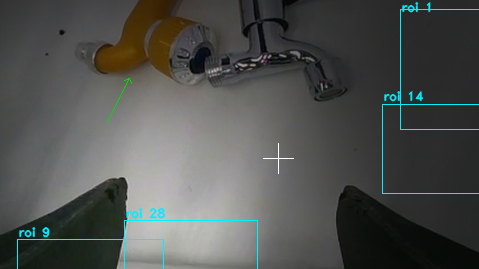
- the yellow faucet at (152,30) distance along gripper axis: 5.7 in.
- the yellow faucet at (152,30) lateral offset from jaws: 2.0 in to the left.
